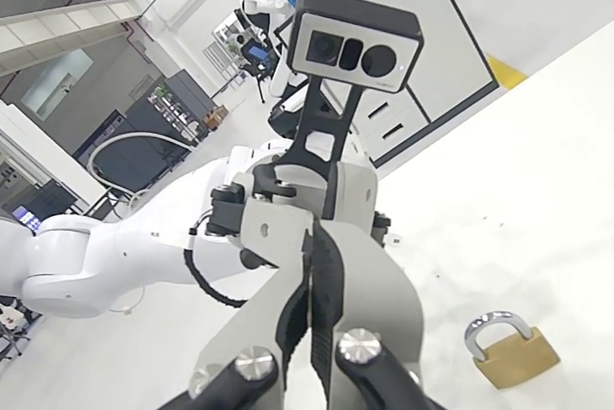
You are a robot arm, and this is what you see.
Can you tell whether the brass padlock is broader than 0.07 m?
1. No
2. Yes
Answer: 1.
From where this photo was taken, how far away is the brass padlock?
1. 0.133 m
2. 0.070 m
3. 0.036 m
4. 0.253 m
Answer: 4.
